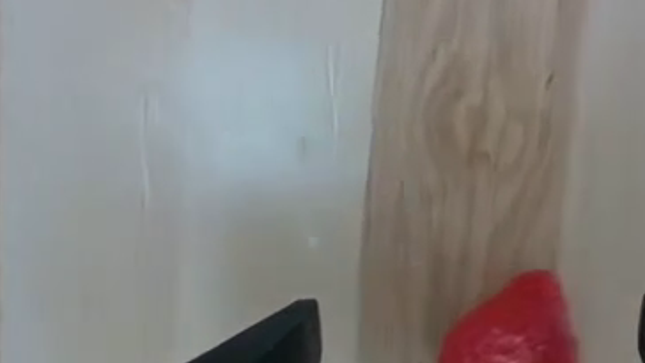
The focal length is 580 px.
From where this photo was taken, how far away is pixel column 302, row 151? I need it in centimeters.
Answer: approximately 13.5 cm
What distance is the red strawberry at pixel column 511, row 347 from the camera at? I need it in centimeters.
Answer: approximately 11.3 cm
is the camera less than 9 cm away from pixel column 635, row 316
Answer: nope
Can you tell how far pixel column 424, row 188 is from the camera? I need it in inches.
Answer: approximately 5.1 in
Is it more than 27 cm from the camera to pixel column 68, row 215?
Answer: nope
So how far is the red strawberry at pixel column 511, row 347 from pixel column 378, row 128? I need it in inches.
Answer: approximately 2.2 in
